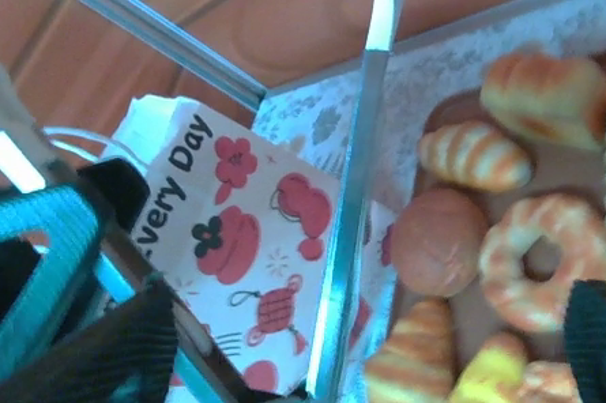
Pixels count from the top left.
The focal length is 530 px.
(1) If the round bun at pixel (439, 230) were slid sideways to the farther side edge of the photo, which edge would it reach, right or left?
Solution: left
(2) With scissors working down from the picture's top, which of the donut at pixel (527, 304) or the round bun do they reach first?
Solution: the round bun
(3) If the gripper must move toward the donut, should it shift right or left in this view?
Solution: right
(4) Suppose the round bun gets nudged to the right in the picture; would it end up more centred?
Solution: no
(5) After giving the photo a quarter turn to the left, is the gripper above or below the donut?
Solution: below
